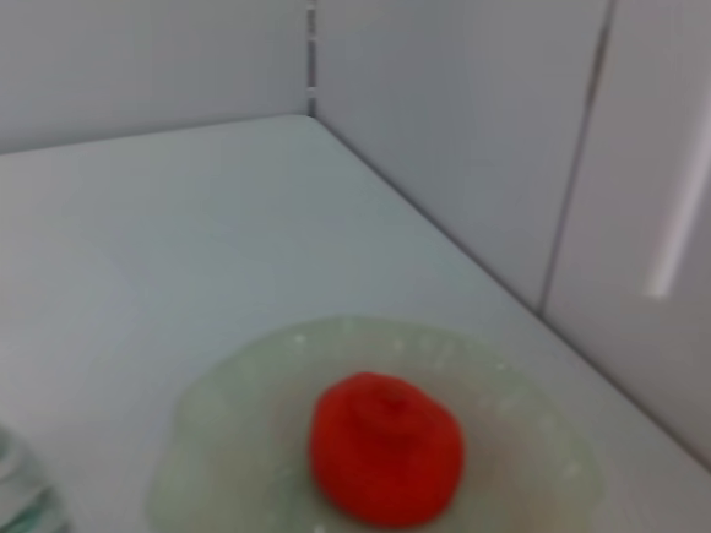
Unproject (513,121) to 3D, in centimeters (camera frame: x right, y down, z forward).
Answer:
(11.2, -10.3, 53.0)

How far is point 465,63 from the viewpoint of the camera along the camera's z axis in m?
0.56

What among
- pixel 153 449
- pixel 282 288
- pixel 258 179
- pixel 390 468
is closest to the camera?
pixel 390 468

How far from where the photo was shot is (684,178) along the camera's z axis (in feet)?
1.35

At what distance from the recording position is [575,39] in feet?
1.50

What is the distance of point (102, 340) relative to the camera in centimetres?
50.7

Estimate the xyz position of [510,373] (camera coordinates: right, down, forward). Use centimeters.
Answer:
(9.3, 6.4, 44.3)

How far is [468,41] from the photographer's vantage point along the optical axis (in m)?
0.56

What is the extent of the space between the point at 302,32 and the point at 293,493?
53.8 cm

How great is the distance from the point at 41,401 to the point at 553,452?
0.31 meters

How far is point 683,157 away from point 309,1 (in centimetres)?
48.4

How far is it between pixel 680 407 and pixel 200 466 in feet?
0.94

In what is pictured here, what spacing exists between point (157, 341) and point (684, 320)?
1.104ft

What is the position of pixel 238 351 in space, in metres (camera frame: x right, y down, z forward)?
(-0.066, 0.048, 0.416)

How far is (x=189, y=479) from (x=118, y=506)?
0.04m

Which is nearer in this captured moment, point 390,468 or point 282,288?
point 390,468

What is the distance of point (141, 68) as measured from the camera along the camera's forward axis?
0.74m

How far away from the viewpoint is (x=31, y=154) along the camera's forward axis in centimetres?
71.8

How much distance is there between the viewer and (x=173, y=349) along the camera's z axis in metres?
0.50

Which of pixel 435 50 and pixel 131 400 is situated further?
pixel 435 50

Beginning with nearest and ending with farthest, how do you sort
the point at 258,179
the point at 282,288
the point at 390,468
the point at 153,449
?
the point at 390,468
the point at 153,449
the point at 282,288
the point at 258,179

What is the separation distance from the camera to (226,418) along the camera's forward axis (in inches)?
15.95
